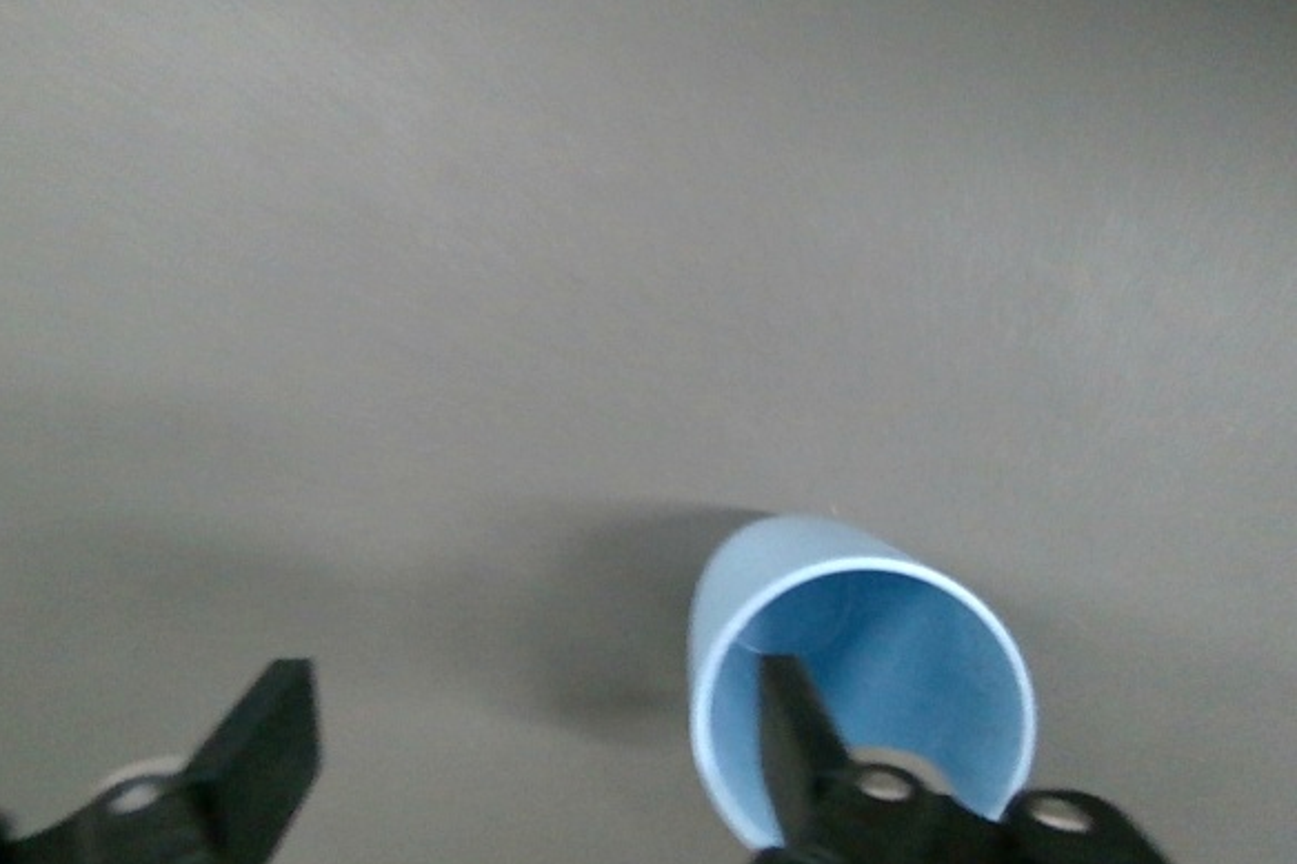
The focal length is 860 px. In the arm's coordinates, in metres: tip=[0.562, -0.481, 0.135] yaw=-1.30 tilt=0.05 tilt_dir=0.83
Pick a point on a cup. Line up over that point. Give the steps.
Cup: at (865, 687)
Spot straight below the gripper: (575, 557)
Gap right in the picture ≈ 0.091 m
Gap up in the picture ≈ -0.035 m
Picture right, in the arm's axes = (cos(yaw), sin(yaw)) = (cos(-1.30), sin(-1.30)) = (0.267, -0.964)
Picture up, in the arm's axes = (-sin(yaw), cos(yaw)) = (0.964, 0.267)
Move = gap right · picture right + gap up · picture up = 0.091 · (0.267, -0.964) + (-0.035) · (0.964, 0.267) = (-0.009, -0.097) m
Goal = tip + move = (0.562, -0.481) + (-0.009, -0.097) = (0.553, -0.578) m
Distance to move = √((-0.009)² + (-0.097)²) = 0.097 m
Lined up before the move (within 0.02 m)? 0.097 ≥ 0.02, so no
